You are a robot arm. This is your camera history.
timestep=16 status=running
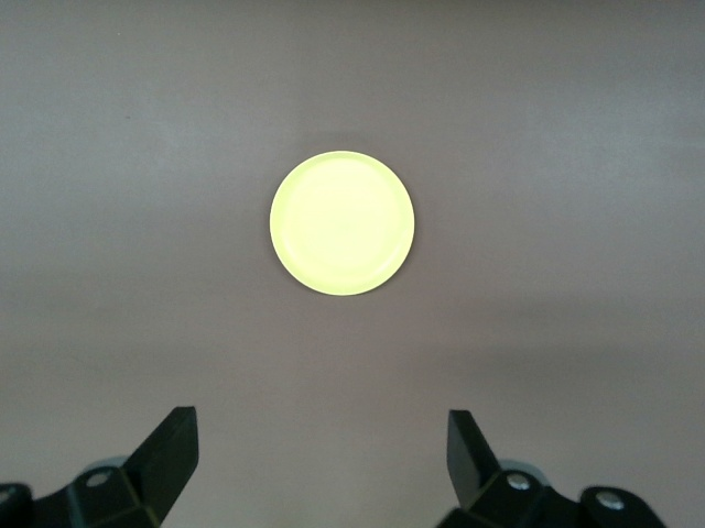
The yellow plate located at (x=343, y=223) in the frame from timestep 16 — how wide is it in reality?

about 18.6 centimeters

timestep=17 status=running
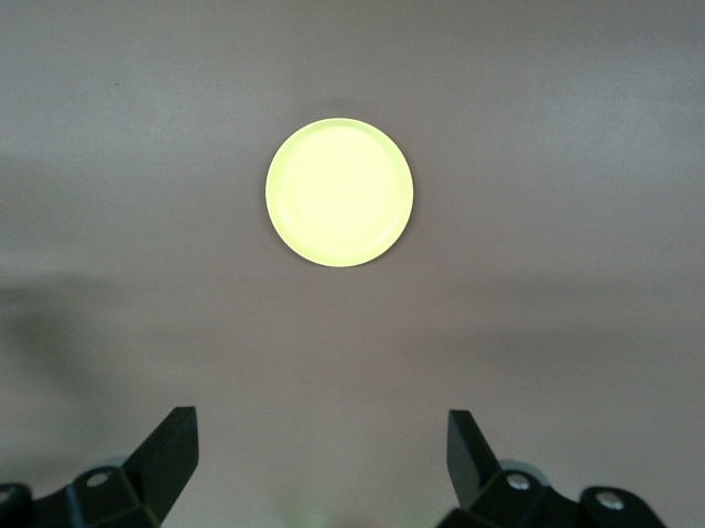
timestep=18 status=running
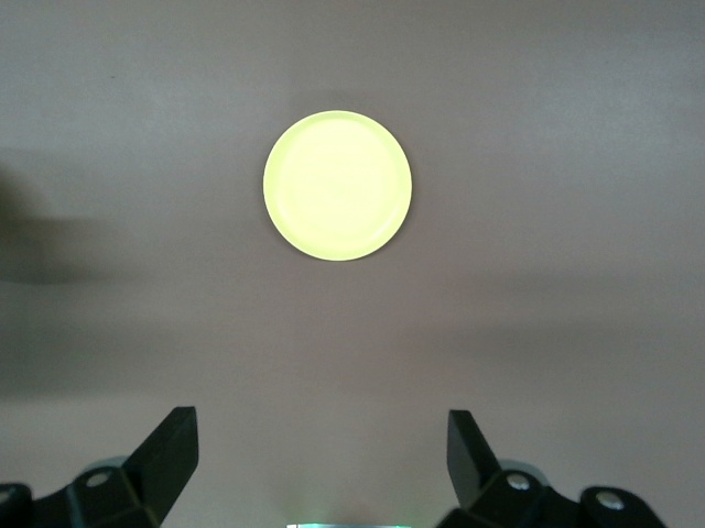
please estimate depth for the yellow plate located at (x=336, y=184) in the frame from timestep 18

about 54.0 centimeters

